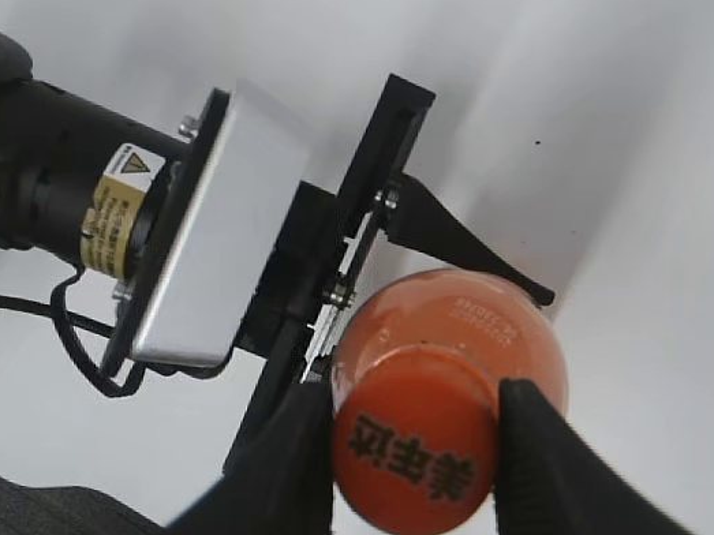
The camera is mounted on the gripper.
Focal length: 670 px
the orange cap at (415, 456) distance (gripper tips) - 11 millimetres
